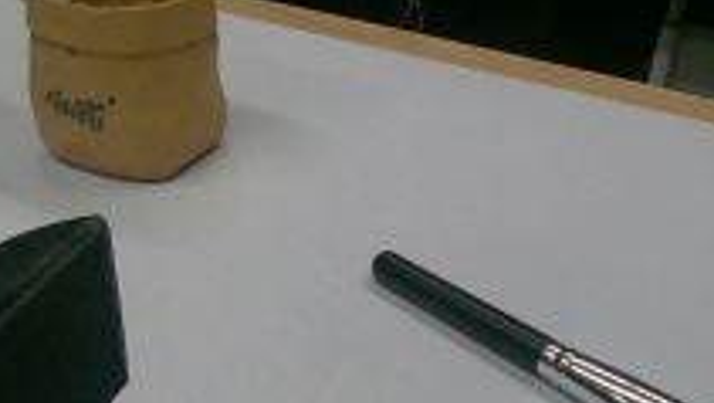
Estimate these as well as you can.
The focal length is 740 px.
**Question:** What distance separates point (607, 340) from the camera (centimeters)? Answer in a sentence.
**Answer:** The distance from the camera to point (607, 340) is 24.2 cm.

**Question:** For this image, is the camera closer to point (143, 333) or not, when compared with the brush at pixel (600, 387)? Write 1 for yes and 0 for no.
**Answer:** 0

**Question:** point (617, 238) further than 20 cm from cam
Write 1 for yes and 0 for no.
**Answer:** 1

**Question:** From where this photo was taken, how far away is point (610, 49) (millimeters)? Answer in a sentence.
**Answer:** The camera is separated from point (610, 49) by 1635 mm.

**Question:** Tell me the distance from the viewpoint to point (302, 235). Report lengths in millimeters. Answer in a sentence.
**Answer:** The estimated depth of point (302, 235) from the camera is 296 mm.

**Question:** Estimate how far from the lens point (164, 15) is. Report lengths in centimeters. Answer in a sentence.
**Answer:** Along the camera's viewing axis, point (164, 15) is 29.7 cm out.

